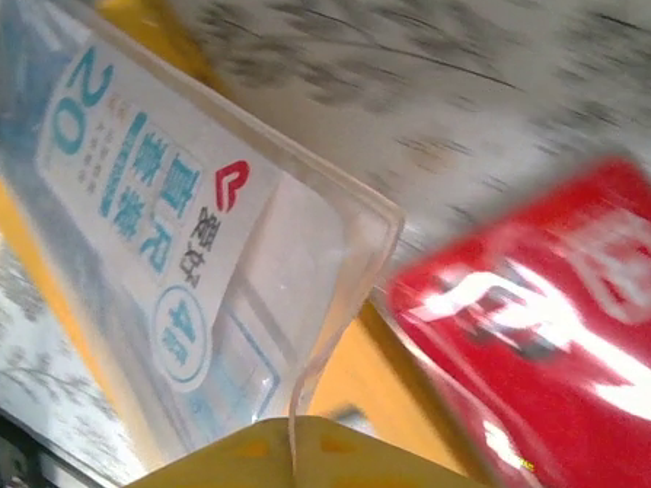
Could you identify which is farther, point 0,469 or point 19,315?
point 0,469

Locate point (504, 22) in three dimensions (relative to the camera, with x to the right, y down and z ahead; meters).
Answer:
(0.043, -0.054, 0.140)

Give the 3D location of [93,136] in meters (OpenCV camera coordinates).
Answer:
(-0.075, -0.035, 0.179)

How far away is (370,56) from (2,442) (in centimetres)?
34.8

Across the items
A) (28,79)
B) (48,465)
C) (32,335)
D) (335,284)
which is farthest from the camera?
(48,465)

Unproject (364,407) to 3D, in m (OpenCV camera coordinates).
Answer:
(0.012, 0.052, 0.186)

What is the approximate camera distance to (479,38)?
0.143 m

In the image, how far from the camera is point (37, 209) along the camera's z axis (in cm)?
21.9

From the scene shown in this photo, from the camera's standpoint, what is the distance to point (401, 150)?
0.538ft

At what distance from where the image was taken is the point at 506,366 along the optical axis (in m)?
0.164

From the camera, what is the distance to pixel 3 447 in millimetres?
357

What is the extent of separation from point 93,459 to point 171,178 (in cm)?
23.3

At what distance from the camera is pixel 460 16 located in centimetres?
14.4

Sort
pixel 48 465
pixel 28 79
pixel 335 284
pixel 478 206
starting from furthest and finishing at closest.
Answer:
pixel 48 465
pixel 28 79
pixel 478 206
pixel 335 284

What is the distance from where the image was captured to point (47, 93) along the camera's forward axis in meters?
0.199

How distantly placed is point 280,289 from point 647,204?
8.9cm

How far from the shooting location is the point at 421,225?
0.553 ft

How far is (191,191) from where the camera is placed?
0.152 m

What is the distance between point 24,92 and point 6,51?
0.028 m

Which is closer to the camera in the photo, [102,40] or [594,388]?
[594,388]

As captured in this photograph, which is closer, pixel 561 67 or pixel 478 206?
pixel 561 67

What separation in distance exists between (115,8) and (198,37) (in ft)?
0.093

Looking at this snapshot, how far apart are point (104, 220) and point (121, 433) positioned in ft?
0.522
